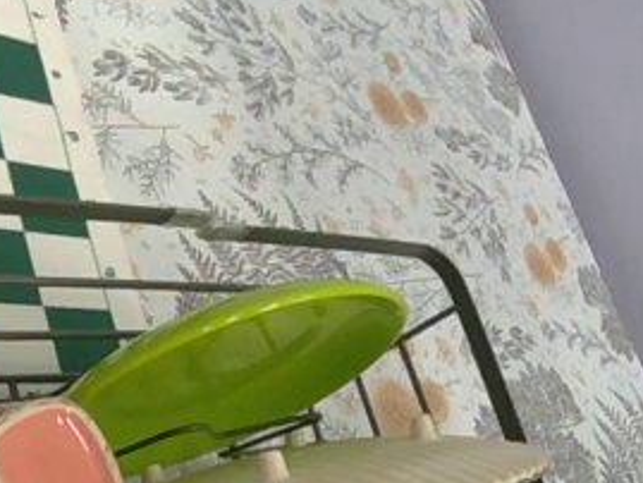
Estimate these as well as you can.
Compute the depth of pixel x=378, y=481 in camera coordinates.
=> about 302 mm
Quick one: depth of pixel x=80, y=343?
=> about 448 mm
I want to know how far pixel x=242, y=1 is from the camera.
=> about 697 mm
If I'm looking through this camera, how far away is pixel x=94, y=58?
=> about 555 mm
